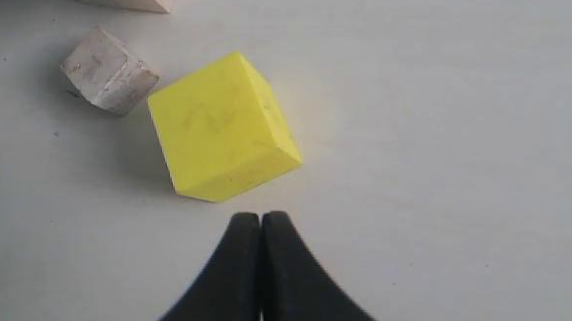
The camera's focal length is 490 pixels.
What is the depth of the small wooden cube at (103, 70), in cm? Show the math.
Actual size ≈ 5.3 cm
Edge pixels: (77, 47), (138, 101)
Apparent size = √((138 - 77)² + (101 - 47)²) = 81 px
Distance = focal length · actual size / apparent size = 490 · 5.3 / 81 = 32.1 cm
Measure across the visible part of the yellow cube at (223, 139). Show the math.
Actual size ≈ 7.7 cm
Edge pixels: (194, 73), (245, 190)
Apparent size = √((245 - 194)² + (190 - 73)²) = 128 px
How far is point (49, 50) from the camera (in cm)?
38.8
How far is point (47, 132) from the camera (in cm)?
36.8
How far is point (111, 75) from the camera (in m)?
0.31
